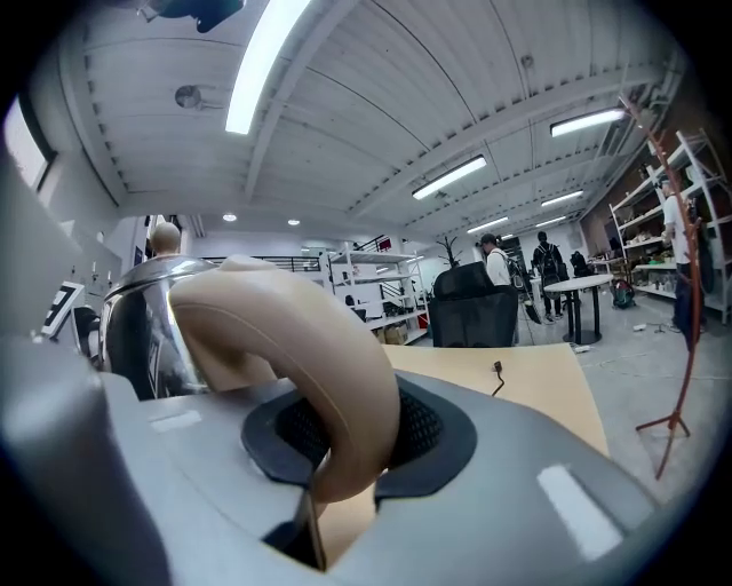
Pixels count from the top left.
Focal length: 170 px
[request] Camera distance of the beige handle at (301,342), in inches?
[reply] 2.3 in from the camera.
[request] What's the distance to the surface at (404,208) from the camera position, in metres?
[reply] About 2.545 m from the camera.
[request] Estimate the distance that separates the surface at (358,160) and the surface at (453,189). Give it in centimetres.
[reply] I'd say 149.4 cm.
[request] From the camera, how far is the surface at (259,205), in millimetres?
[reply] Somewhere near 1573 mm.
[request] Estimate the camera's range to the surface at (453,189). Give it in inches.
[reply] Approximately 83.1 in.
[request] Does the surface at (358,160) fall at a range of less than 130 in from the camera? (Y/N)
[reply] Y
